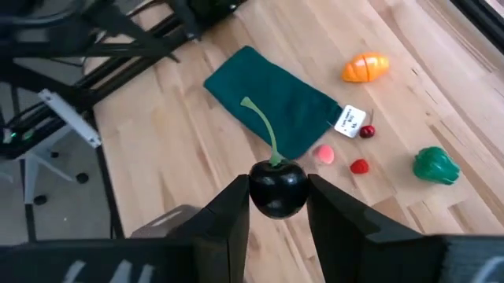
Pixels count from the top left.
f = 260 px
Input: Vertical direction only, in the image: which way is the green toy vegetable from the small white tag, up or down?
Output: Down
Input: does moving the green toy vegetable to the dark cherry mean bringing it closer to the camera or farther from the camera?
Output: Closer
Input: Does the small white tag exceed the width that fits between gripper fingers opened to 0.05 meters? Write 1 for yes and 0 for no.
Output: 0
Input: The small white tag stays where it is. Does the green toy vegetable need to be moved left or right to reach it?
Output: Left
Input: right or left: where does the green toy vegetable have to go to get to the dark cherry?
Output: Left
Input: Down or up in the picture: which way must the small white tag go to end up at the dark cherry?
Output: Down
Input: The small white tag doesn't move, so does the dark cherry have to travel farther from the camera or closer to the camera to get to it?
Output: Farther
